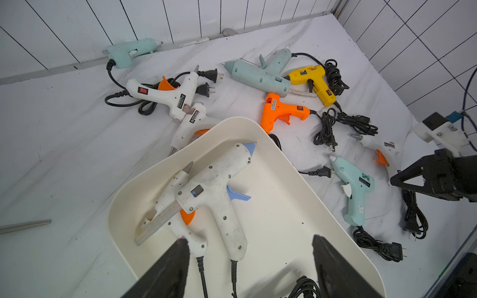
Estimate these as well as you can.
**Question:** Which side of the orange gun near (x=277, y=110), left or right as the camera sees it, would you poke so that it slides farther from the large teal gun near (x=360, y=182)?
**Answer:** Right.

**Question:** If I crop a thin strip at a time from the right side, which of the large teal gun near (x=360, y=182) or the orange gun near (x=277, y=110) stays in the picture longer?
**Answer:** The orange gun.

